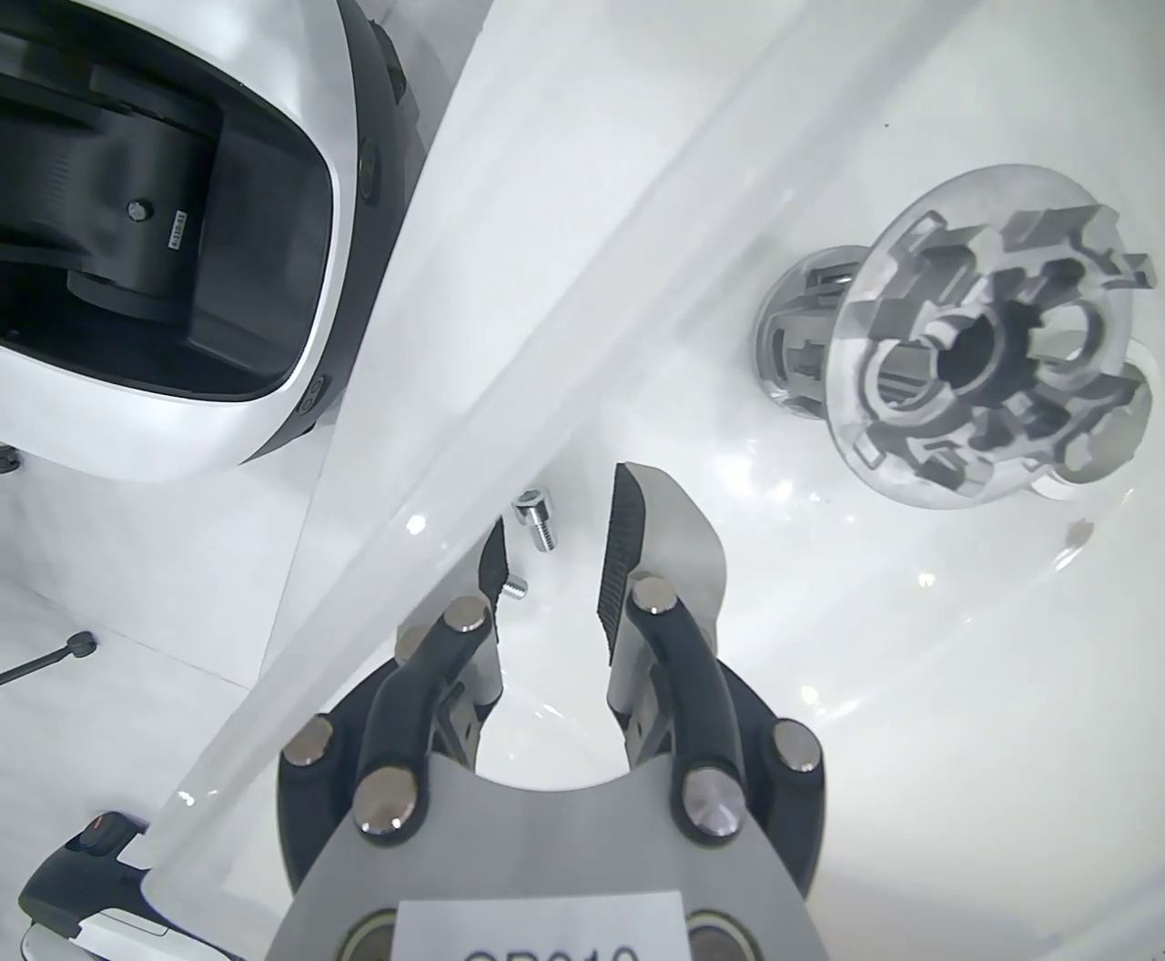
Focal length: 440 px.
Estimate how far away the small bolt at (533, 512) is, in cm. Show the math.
True size ≈ 2.3 cm
Edges: (526, 489), (547, 552)
Size in pixels = sqrt((547 - 526)^2 + (552 - 489)^2) = 66 px
Depth = focal length * true size / size in pixels = 440 * 2.3 / 66 = 15.3 cm
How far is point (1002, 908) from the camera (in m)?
0.25
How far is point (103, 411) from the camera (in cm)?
40.0
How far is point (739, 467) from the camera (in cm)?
13.8
